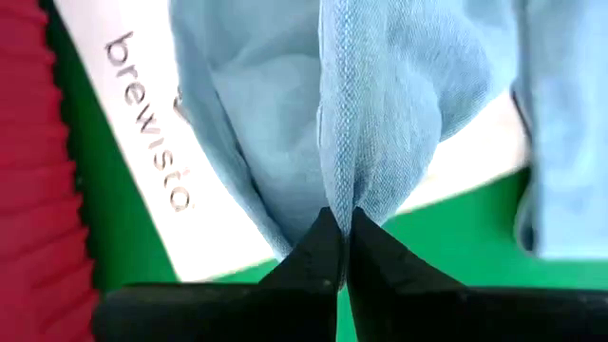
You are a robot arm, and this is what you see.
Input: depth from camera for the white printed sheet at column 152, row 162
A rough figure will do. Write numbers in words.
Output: twenty-nine centimetres
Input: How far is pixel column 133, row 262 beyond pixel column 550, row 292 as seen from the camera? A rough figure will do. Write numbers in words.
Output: twenty-seven centimetres
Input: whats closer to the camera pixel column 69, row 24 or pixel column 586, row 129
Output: pixel column 586, row 129
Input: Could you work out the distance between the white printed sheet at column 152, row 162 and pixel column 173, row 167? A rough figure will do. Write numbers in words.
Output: two centimetres
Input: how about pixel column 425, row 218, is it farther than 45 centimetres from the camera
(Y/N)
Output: N
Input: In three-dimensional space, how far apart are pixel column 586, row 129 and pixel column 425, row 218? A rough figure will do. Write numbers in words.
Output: fourteen centimetres
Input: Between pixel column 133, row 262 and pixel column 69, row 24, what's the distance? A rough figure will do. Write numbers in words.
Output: twenty-three centimetres
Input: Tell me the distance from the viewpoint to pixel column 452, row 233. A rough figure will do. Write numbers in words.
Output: twenty-seven centimetres
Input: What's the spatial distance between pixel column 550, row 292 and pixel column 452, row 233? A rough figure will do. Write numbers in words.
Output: twenty-six centimetres
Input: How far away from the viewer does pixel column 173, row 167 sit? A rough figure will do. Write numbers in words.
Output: twenty-eight centimetres
